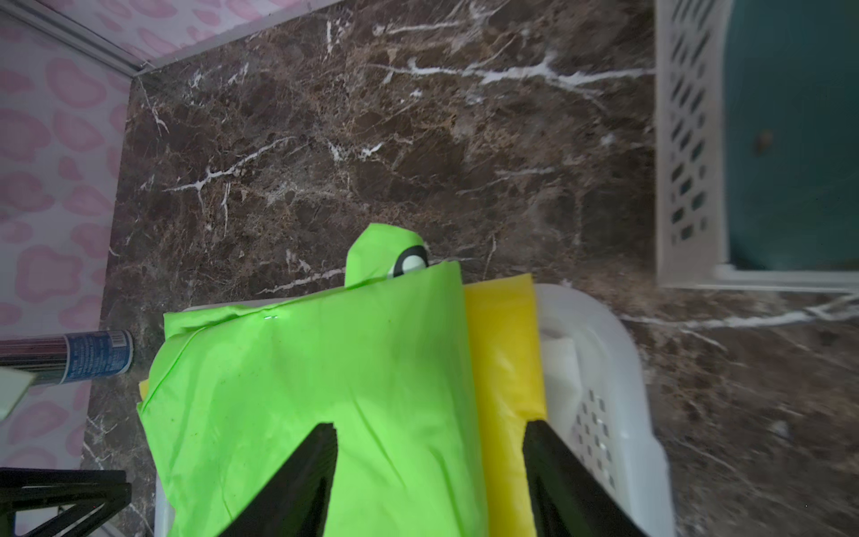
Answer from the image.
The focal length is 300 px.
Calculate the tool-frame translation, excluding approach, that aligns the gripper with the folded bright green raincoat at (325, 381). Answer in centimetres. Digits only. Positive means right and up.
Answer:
(-4.9, -2.1)
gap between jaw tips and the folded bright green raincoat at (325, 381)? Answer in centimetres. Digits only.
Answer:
6.9
